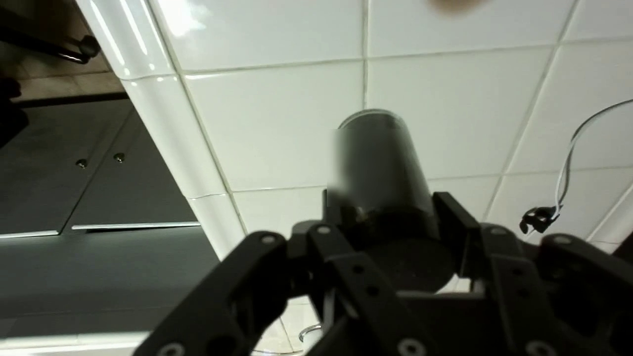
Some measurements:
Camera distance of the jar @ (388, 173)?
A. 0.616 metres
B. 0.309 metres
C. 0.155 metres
C
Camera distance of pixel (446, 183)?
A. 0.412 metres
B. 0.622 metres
A
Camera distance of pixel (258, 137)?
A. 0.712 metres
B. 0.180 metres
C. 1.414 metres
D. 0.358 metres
D
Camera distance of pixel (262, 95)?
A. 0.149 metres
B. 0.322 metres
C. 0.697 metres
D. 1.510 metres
B
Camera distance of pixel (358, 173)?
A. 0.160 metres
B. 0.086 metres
A
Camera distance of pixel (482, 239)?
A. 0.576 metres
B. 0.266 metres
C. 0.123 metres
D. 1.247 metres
C
